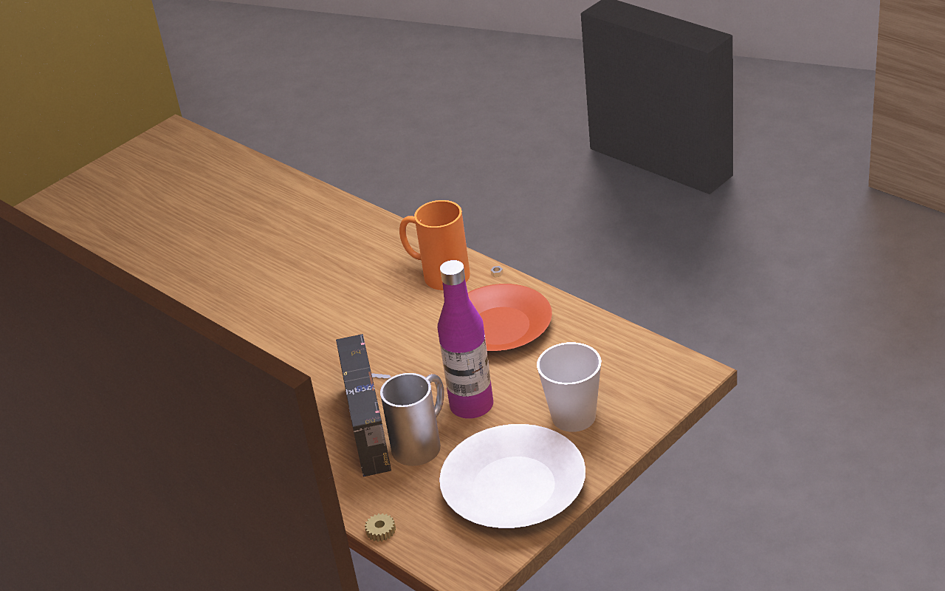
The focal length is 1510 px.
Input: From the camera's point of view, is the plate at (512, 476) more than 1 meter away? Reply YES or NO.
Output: YES
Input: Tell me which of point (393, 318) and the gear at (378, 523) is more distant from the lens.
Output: Point (393, 318)
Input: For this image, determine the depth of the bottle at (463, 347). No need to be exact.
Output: 1.9 meters
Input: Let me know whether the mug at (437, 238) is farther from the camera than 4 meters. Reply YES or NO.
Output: NO
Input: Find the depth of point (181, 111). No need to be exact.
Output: 4.6 meters
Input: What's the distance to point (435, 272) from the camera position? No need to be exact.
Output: 2.2 meters
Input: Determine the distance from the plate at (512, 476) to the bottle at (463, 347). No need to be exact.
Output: 0.2 meters
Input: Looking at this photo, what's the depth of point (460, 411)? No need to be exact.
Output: 2.0 meters
